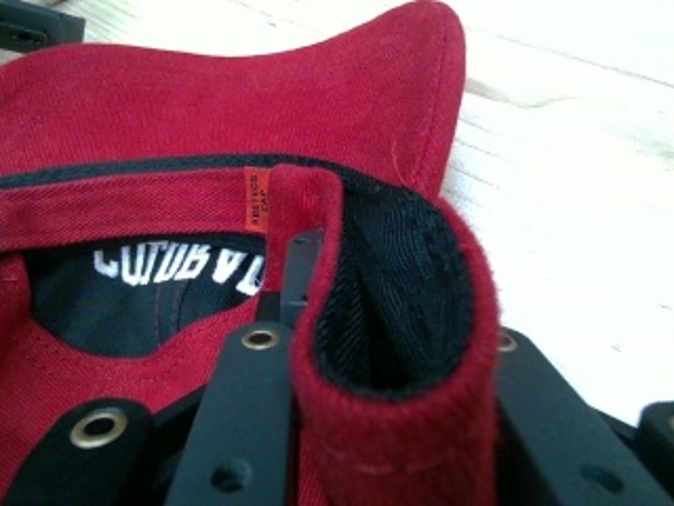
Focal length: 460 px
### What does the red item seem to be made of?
It seems to be made of woven cotton-like fabric.

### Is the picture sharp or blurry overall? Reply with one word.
Blurry

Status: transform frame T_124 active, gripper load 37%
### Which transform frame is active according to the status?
T_124

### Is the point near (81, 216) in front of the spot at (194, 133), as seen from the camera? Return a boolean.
True

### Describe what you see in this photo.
A red cap with a black lining lies on a pale, whitish surface, with its back opening and strap facing the camera. Black gripper parts with brass-colored eyelets reach in from the bottom and appear to be holding part of the cap. White lettering is partly visible through the cap's opening.

